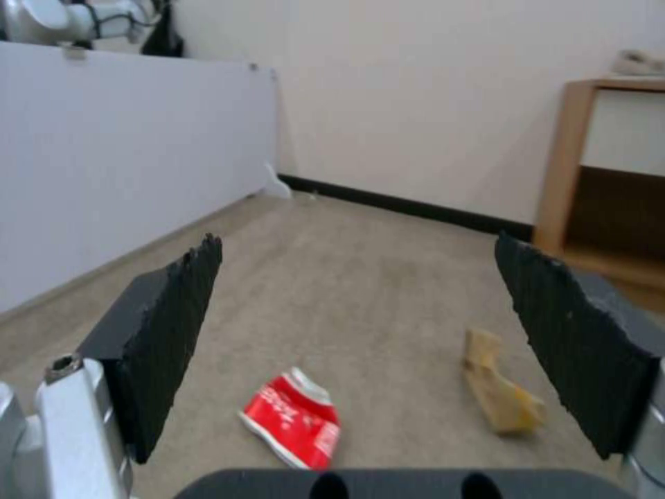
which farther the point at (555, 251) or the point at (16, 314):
point at (555, 251)
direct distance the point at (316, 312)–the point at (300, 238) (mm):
381
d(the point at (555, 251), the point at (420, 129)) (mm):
576
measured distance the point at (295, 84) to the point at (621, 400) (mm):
1521
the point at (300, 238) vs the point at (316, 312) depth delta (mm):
345
